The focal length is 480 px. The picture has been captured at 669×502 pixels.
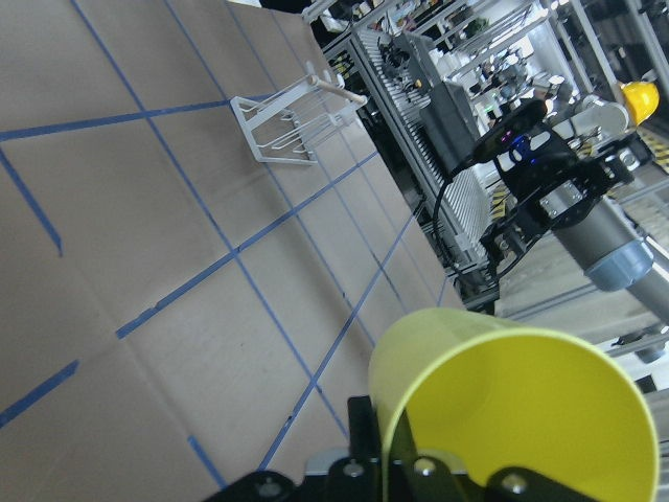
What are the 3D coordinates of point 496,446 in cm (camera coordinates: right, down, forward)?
(5.9, 7.2, 18.0)

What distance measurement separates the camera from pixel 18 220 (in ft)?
1.690

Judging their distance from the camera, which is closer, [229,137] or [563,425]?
[563,425]

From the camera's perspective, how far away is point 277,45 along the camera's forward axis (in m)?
1.304

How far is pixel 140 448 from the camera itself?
1.687 feet

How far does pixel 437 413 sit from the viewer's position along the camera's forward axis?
19.3cm

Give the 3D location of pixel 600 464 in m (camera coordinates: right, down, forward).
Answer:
(0.081, 0.065, 0.149)

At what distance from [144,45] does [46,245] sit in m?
0.451

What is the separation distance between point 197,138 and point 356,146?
0.741 metres

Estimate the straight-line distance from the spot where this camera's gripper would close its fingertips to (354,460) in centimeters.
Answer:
4.6

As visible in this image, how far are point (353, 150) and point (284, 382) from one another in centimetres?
88.3

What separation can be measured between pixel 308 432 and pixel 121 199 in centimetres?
43.4

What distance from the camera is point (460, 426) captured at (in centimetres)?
19.2

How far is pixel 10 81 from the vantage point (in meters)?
0.579

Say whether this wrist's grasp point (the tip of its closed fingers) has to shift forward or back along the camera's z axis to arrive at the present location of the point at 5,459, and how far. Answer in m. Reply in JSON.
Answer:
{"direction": "forward", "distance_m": 0.250}

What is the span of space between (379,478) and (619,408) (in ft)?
0.252

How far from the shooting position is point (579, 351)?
14.7 cm

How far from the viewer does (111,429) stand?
1.632ft

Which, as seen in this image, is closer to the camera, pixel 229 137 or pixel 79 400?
pixel 79 400

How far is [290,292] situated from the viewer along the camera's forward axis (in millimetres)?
863

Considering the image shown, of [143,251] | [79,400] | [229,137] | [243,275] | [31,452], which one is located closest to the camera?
[31,452]

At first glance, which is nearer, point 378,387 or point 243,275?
point 378,387

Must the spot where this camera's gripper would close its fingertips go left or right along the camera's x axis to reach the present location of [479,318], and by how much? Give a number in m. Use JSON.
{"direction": "right", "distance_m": 0.034}

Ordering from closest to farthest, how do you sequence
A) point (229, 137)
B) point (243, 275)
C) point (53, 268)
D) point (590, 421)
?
point (590, 421)
point (53, 268)
point (243, 275)
point (229, 137)

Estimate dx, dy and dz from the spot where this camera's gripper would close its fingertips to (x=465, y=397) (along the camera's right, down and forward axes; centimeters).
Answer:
(3.9, 0.0, 3.3)

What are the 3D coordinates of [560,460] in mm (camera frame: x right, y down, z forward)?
(74, 69, 161)

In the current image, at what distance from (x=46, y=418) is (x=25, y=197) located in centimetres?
24.2
